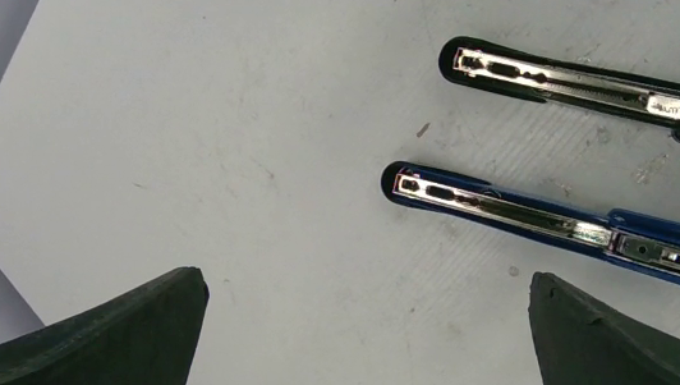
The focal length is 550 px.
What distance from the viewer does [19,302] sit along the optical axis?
1.895 feet

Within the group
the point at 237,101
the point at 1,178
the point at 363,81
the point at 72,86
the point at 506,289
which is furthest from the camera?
the point at 1,178

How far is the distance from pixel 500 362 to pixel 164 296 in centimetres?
28.8

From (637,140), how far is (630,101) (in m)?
0.032

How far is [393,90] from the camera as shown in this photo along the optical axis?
1.239 feet

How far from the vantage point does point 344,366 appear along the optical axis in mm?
412

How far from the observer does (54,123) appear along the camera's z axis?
0.532m

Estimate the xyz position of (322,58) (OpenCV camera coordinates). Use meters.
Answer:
(-0.011, -0.095, 0.401)

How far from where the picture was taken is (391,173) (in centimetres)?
35.5

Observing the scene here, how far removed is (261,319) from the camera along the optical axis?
44.3cm

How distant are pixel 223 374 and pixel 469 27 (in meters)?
0.334

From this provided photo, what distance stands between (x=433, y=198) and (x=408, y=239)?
0.049 m

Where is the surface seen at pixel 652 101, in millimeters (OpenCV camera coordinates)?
(167, -49, 283)

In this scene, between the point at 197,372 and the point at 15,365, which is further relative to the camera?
the point at 197,372

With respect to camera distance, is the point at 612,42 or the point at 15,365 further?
the point at 612,42

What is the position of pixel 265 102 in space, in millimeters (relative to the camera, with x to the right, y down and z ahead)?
(-55, -67, 426)

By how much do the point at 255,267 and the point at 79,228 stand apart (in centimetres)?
19.5

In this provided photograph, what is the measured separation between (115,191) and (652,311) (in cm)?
43.4

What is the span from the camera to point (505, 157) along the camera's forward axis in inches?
13.62

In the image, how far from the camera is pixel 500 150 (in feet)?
1.137

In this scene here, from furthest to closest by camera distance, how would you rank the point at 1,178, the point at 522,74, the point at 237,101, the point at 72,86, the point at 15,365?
the point at 1,178 > the point at 72,86 > the point at 237,101 > the point at 522,74 > the point at 15,365

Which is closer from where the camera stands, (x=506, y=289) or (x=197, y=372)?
(x=506, y=289)

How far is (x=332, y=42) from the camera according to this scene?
0.396m
